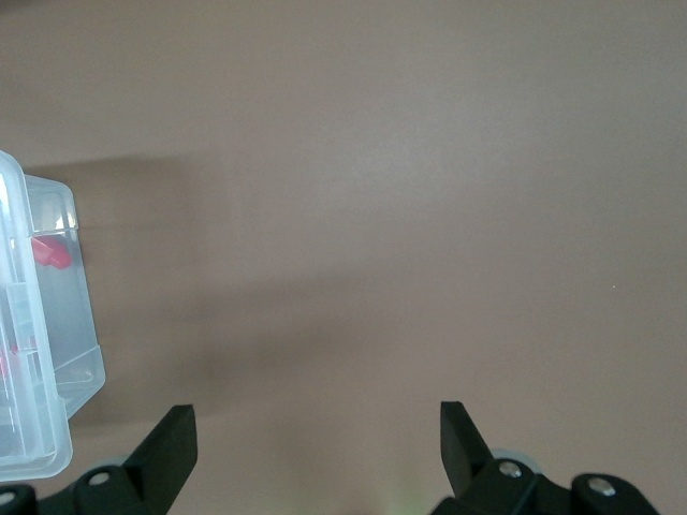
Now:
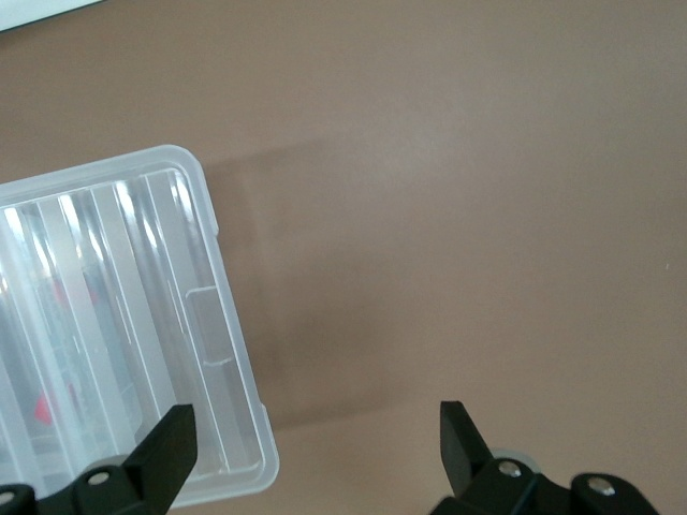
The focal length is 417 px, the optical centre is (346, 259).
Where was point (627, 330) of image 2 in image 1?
[573, 341]
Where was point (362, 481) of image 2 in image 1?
[310, 462]
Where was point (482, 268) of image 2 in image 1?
[442, 268]
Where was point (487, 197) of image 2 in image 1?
[453, 202]
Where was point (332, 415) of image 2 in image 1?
[287, 396]
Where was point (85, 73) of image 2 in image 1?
[82, 44]
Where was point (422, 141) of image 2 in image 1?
[396, 142]
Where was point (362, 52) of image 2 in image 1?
[347, 52]
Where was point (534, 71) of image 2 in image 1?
[506, 87]
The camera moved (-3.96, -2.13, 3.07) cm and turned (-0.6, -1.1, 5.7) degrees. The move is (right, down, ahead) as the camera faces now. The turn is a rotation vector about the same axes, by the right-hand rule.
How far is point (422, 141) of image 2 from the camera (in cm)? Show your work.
Same point in image 1: (396, 142)
Lens distortion: small
Corrected for the turn = (396, 142) rotated by (0.6, 1.1, -5.7) degrees = (392, 132)
Disparity in x = 392 − 422 = -30 px
Pixels from centre = 392 − 346 = 46 px
Depth = (focal length × move right − pixels from centre × move ahead) ÷ disparity = (417 × (-3.96) − 46 × 3.07) ÷ (-30) = (-1651.32 − 141.22) ÷ (-30) = -1792.54 ÷ (-30) = 59.8 cm
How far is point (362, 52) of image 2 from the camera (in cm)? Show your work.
Same point in image 1: (347, 52)
Lens distortion: small
Corrected for the turn = (347, 52) rotated by (0.6, 1.1, -5.7) degrees = (334, 47)
Disparity in x = 334 − 362 = -28 px
Pixels from centre = 334 − 346 = -12 px
Depth = (focal length × move right − pixels from centre × move ahead) ÷ disparity = (417 × (-3.96) − (-12) × 3.07) ÷ (-28) = (-1651.32 − (-36.84)) ÷ (-28) = -1614.48 ÷ (-28) = 57.7 cm
